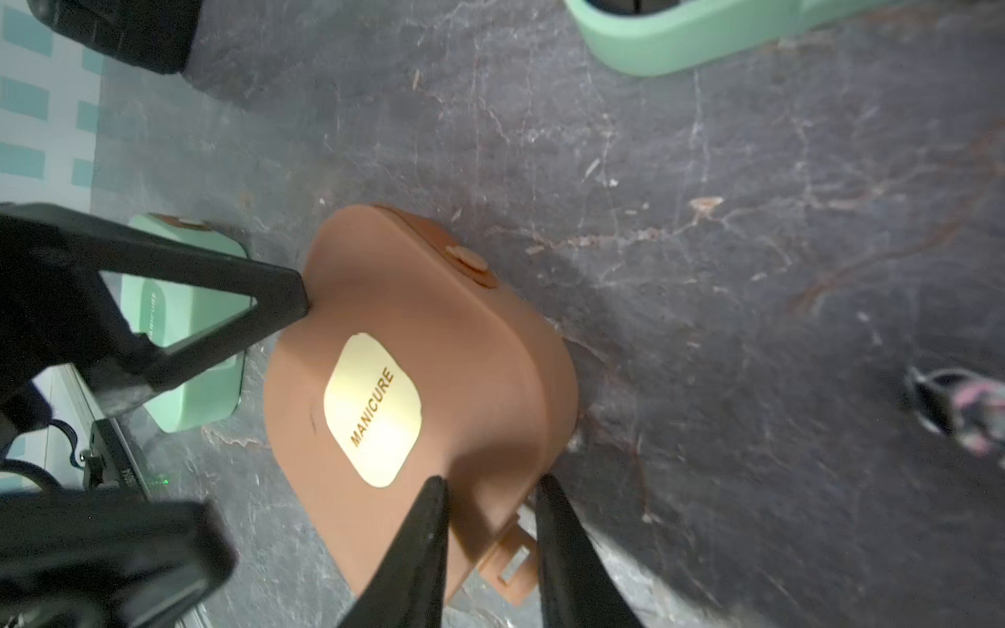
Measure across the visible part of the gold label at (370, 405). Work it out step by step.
Physical size ≈ 4.1 cm
Opposite edges: (338, 360), (406, 457)
Size in the image = √((406 − 338)² + (457 − 360)²) = 118 px
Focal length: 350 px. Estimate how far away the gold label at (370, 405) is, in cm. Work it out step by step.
Distance = focal length × physical size / size in the image = 350 × 4.1 / 118 = 12.2 cm
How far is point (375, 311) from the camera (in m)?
0.116
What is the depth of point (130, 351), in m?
0.124
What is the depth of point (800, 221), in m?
0.083
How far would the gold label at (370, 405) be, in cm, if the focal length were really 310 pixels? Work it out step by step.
Distance = focal length × physical size / size in the image = 310 × 4.1 / 118 = 10.8 cm
